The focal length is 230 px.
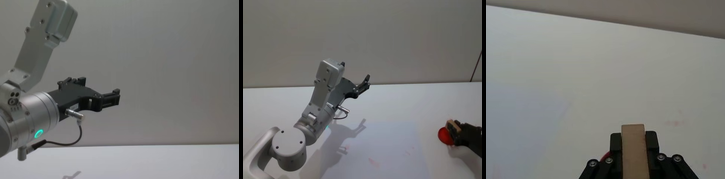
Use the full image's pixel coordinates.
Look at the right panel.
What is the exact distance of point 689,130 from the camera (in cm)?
23.6

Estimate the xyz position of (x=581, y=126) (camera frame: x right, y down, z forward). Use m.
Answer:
(-0.026, 0.040, 0.251)

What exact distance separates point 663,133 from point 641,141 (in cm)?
8.7

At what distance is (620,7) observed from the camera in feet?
1.24

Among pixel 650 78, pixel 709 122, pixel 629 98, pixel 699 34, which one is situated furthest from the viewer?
pixel 699 34

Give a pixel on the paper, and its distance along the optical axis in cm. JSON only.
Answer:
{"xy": [494, 139], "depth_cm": 24.9}

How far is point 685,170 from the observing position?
13.1cm

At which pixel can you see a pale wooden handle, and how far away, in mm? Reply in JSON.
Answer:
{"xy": [633, 155], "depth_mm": 151}

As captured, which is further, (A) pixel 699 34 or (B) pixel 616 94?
(A) pixel 699 34

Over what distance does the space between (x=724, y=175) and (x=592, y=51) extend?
0.24 metres

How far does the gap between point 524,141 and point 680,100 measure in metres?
0.18

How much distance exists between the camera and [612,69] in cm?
31.7

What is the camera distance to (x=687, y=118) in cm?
24.7

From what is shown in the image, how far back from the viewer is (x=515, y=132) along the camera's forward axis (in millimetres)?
252

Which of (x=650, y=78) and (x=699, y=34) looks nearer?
(x=650, y=78)

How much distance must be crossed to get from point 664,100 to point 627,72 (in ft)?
0.22

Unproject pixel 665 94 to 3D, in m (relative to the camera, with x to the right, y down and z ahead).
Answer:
(0.074, 0.006, 0.278)

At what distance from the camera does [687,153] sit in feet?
0.71

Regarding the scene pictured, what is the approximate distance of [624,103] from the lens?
0.27m
